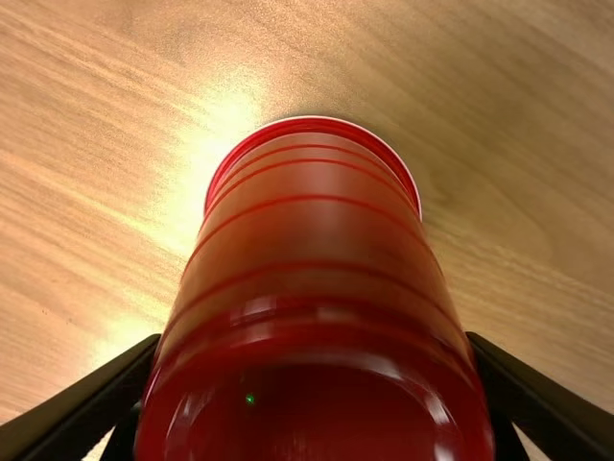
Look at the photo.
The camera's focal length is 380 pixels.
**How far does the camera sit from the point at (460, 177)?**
~165 millimetres

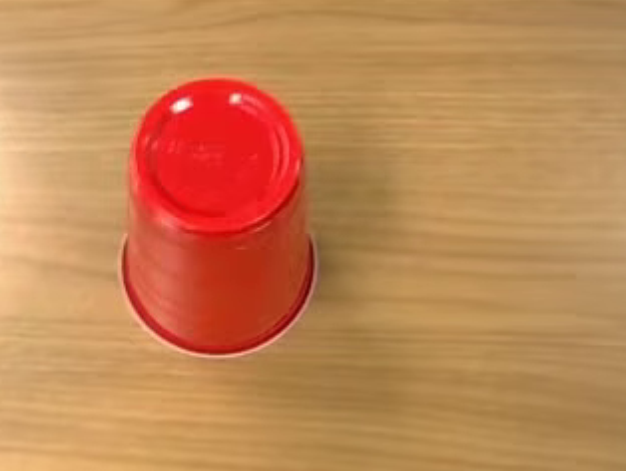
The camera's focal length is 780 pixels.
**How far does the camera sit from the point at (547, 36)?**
~448 millimetres

